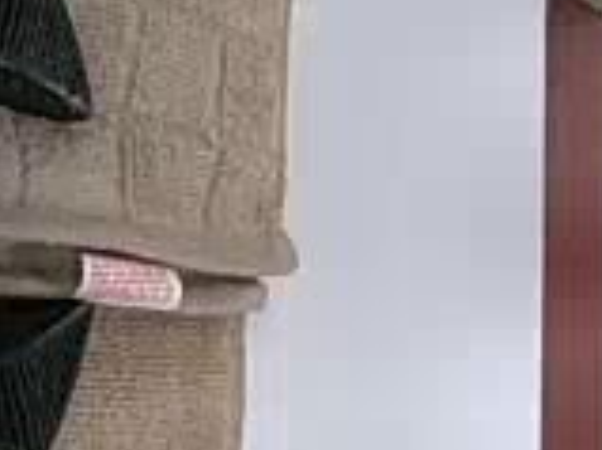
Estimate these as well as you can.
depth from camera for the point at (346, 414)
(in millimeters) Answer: 303mm
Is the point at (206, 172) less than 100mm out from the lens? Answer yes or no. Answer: No
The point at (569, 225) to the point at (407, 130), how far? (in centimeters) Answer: 239.1cm
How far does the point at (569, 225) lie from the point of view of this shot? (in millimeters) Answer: 2579mm
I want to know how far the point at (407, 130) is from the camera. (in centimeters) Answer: 33.5cm
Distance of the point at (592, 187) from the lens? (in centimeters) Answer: 271.9cm
